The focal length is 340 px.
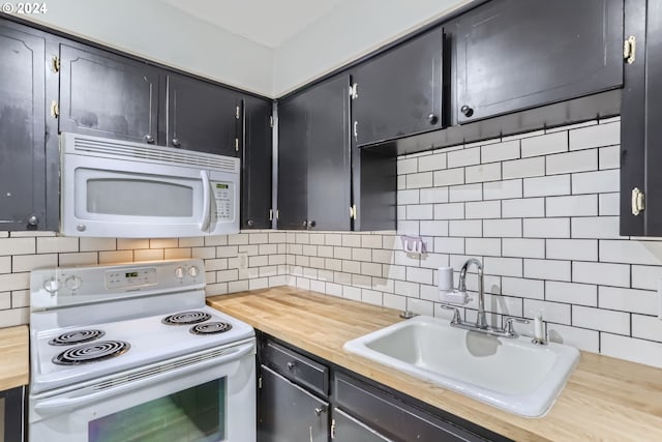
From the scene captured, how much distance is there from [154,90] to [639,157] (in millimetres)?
1940

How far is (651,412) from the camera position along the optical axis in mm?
850

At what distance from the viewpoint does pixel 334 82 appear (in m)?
1.76

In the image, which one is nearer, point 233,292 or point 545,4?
point 545,4

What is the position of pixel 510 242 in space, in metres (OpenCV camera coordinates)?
(0.76, 0.09, 1.43)

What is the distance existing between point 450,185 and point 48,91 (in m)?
1.81

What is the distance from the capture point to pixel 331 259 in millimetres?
2236

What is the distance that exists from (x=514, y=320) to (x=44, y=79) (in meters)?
2.16

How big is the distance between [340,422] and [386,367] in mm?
345

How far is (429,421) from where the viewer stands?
99cm

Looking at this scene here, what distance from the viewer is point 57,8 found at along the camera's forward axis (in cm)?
140

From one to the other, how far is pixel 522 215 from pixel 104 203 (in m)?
1.80

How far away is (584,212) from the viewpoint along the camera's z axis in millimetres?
1239

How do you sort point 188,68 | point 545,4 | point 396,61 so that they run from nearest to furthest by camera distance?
point 545,4, point 396,61, point 188,68

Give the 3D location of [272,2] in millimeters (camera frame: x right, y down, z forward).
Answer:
(-304, -1135, 1743)

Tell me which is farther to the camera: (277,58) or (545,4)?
(277,58)

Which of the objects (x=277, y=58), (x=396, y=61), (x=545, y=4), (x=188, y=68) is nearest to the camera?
(x=545, y=4)

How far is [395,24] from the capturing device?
1443 millimetres

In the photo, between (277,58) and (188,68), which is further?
(277,58)

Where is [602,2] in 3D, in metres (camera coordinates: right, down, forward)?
(0.77, -0.62, 0.95)

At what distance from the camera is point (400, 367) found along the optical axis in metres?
1.09

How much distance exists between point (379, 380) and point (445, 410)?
0.75ft

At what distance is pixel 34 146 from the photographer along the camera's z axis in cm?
136
